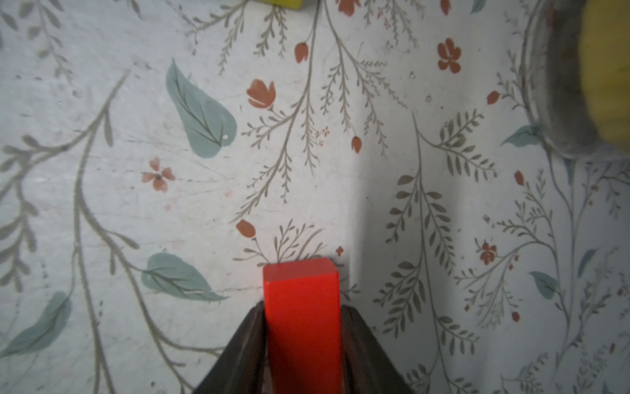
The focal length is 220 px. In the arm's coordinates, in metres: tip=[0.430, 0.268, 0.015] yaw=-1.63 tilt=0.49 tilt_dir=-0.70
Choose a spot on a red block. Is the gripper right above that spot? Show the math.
Red block: at (301, 327)
Going straight down, the gripper lands at: (307, 318)
Error right in the image ≈ -0.005 m
Error up in the image ≈ 0.004 m
Image right, in the arm's axes = (cos(yaw), sin(yaw)) = (cos(-1.63), sin(-1.63)) = (-0.059, -0.998)
Image up, in the arm's axes = (-sin(yaw), cos(yaw)) = (0.998, -0.059)
Move = error right · image right + error up · image up = -0.005 · (-0.059, -0.998) + 0.004 · (0.998, -0.059) = (0.004, 0.005) m
Goal = tip + move = (0.430, 0.268) + (0.004, 0.005) = (0.434, 0.273) m
Distance to move = √(0.004² + 0.005²) = 0.006 m
Lined up (within 0.02 m)? 0.006 < 0.02, so yes
